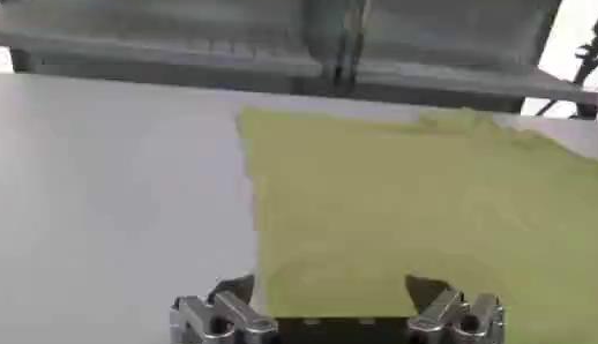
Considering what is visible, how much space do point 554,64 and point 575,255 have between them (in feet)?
5.212

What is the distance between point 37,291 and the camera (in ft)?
0.781

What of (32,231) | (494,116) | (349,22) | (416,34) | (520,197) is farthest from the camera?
(416,34)

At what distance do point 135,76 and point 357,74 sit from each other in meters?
0.785

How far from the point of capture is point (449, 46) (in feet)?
4.898

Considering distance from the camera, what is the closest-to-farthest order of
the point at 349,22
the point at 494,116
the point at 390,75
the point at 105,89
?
the point at 105,89 → the point at 494,116 → the point at 349,22 → the point at 390,75

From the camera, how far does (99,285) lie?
0.817ft

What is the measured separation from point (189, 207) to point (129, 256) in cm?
7.3

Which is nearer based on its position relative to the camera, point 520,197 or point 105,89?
point 520,197

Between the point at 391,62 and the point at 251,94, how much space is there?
0.739 meters

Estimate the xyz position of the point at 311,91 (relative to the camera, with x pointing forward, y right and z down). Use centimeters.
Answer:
(120.0, 3.8, -24.9)

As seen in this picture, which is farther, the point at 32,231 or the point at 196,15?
the point at 196,15

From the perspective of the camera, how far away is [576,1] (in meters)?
1.480

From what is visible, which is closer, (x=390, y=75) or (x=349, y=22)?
(x=349, y=22)

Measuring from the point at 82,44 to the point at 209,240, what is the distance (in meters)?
0.858

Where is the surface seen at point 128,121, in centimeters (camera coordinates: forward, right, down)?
(46.2, -20.3, -6.0)

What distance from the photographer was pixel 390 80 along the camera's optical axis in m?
1.112

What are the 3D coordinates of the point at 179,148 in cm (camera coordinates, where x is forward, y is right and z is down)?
(42.5, -13.1, -2.6)

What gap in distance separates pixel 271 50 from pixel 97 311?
1008mm

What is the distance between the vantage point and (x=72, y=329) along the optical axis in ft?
0.716

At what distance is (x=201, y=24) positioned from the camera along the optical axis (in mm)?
1265

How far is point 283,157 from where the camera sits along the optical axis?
0.434m

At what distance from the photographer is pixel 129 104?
504 millimetres
